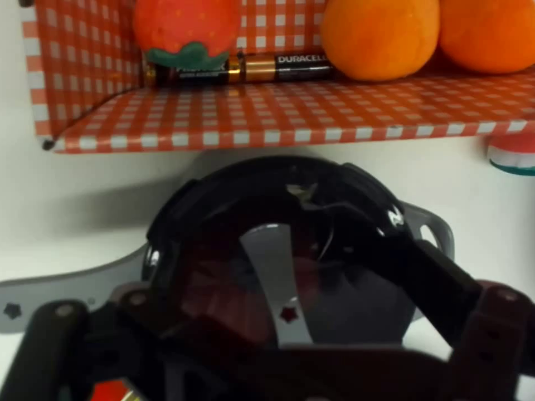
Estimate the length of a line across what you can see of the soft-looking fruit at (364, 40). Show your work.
Real size ≈ 5.2 cm
Edges: (321, 40), (437, 40)
Size in pixels = 437 - 321 = 116 px
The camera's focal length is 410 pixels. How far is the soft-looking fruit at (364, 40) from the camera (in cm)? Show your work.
Distance = focal length × real size / size in pixels = 410 × 5.2 / 116 = 18.4 cm
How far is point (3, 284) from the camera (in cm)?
18.6
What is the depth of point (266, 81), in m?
0.217
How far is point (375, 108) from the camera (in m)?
0.159
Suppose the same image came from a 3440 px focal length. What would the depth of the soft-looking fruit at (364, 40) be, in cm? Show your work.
Distance = focal length × real size / size in pixels = 3440 × 5.2 / 116 = 154.2 cm
